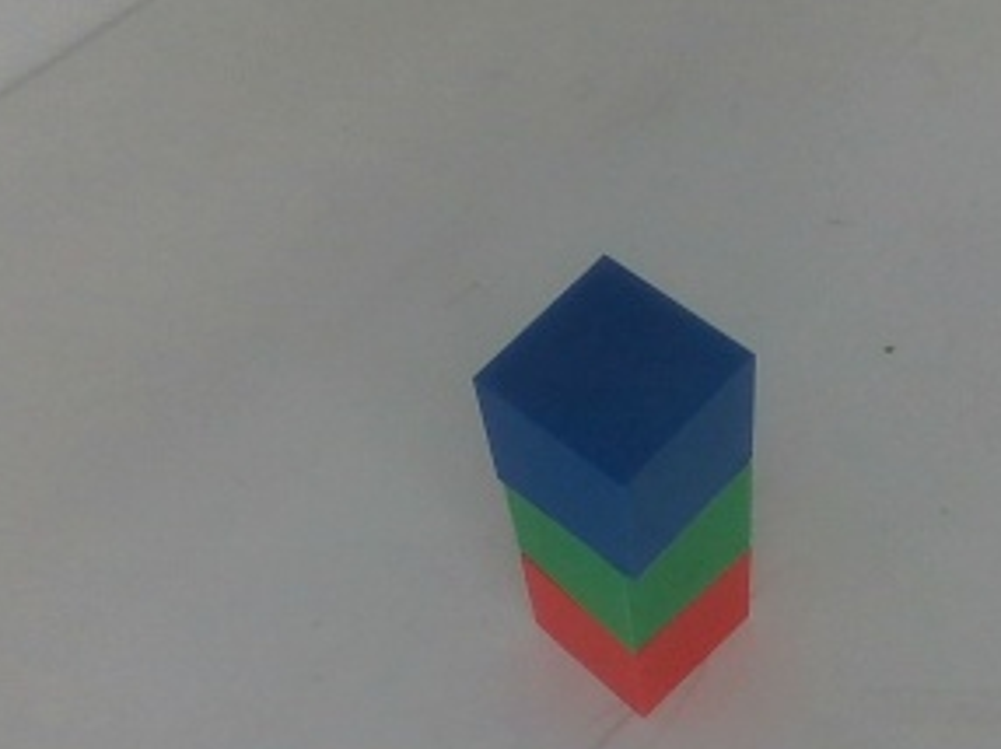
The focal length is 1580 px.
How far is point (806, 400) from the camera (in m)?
0.57
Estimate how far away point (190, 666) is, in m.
0.53
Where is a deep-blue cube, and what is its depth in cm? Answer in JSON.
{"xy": [617, 386], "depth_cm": 38.8}
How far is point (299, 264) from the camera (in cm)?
63.0
